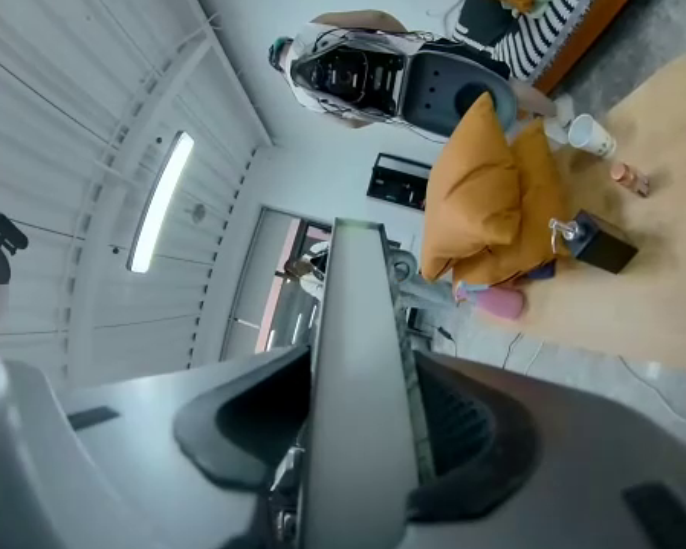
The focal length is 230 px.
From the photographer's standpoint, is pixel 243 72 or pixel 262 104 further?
pixel 262 104

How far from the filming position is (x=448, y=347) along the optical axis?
186.0cm

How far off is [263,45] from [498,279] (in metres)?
2.598

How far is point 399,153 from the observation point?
2760 mm

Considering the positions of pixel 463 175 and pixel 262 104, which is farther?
pixel 262 104

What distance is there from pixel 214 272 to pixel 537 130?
3.807 m

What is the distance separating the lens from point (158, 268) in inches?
86.92

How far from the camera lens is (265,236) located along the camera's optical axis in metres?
3.504

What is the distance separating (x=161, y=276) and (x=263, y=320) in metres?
1.630

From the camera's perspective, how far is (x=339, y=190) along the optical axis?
317.8 centimetres

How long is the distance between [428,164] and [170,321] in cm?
398.9

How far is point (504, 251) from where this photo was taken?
47.0cm

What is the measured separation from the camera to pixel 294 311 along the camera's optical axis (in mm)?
3629

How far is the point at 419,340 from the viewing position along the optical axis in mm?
2418

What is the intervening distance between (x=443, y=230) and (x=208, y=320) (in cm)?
371.5

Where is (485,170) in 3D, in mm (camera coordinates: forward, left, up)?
(404, -299, 214)

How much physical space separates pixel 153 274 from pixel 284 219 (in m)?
1.967

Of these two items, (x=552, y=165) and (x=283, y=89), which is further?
(x=283, y=89)

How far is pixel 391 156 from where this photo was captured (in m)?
2.830

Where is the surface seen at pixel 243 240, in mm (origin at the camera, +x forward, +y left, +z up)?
(3319, 1489, 480)

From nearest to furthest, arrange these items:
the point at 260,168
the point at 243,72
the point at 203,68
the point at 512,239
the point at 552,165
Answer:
the point at 512,239
the point at 552,165
the point at 203,68
the point at 243,72
the point at 260,168

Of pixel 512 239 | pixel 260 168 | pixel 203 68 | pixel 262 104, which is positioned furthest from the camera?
pixel 260 168

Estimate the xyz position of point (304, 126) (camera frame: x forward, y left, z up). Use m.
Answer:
(2.684, 0.536, 1.948)
